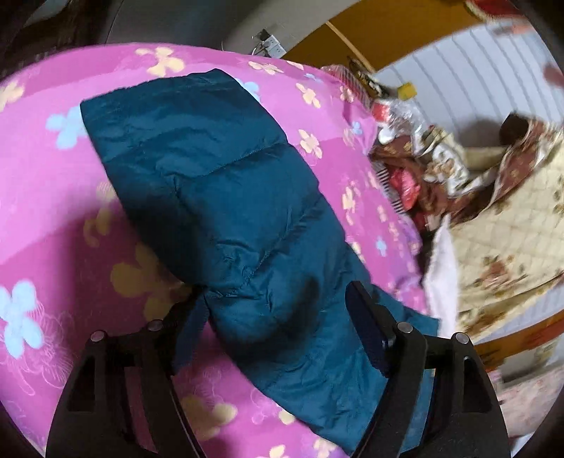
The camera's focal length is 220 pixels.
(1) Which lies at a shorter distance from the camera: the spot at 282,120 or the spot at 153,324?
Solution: The spot at 153,324.
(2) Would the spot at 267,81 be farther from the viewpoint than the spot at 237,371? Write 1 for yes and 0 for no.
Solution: 1
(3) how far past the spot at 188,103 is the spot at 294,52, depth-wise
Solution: Around 0.592 m.
